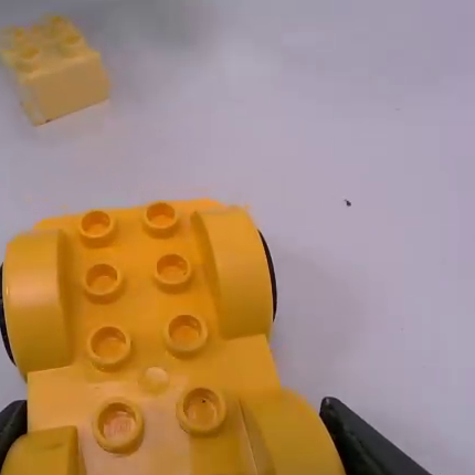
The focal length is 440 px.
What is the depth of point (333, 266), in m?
0.128
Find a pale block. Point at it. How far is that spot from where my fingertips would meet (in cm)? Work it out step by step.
Where the fingertips would meet: pixel (179, 425), depth ≈ 9.5 cm
Pale block: pixel (55, 72), depth ≈ 15.8 cm
Ahead = object depth − fingertip depth = 15.8 − 9.5 = 6.3 cm
Right of the fingertips ≈ -4.5 cm
Down from the fingertips ≈ -10.6 cm
Distance = √(ahead² + right² + down²) = √(6.3² + (-4.5)² + (-10.6)²) = 13.1 cm
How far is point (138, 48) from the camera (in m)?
0.198
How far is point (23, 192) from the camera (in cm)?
15.1
